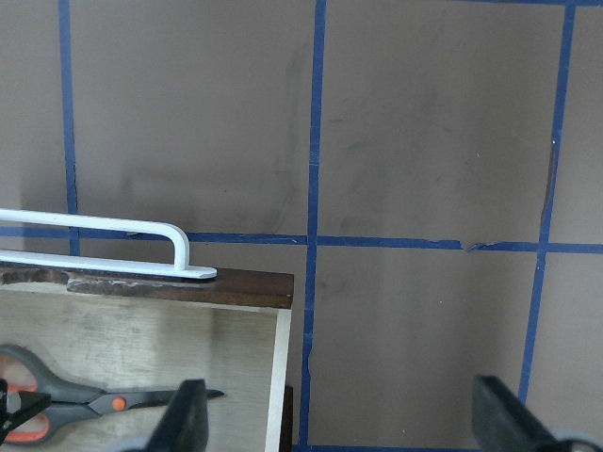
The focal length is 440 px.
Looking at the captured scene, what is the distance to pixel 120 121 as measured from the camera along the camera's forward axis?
428mm

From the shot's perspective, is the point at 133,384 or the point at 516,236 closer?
the point at 133,384

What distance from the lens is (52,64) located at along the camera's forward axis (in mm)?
418

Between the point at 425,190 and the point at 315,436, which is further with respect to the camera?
the point at 315,436

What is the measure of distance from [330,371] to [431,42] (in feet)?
1.16

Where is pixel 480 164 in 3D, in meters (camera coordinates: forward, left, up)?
(0.436, -0.173, 0.059)

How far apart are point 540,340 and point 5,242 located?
576 millimetres

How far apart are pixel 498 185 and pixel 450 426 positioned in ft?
0.89

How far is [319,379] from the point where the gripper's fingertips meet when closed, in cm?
33.7

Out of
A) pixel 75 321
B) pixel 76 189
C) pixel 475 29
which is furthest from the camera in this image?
pixel 76 189

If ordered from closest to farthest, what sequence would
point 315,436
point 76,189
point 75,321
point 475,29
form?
point 75,321, point 475,29, point 76,189, point 315,436

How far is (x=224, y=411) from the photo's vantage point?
0.34 meters

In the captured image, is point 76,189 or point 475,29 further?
point 76,189

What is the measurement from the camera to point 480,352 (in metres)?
0.47

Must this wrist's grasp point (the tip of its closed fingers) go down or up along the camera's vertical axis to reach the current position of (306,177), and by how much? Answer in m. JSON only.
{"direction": "up", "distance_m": 0.106}

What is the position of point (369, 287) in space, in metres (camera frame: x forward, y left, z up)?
(0.459, -0.066, -0.068)

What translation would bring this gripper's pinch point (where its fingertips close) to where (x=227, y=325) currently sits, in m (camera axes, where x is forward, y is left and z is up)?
(0.171, 0.071, -0.018)

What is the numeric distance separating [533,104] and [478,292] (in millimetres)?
197

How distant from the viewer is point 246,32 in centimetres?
41.4

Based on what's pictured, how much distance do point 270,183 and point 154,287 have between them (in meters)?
0.20

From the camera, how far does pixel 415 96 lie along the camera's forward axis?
0.42m

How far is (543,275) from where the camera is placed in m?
0.46

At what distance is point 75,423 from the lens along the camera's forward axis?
0.34 m

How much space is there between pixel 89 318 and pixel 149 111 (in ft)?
0.67

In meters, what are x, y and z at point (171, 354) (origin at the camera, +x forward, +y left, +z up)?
(0.339, 0.106, -0.103)

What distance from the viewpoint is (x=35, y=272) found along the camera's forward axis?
11.14 inches

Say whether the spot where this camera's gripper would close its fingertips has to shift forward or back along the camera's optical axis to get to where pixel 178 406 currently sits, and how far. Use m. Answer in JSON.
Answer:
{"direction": "back", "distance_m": 0.035}
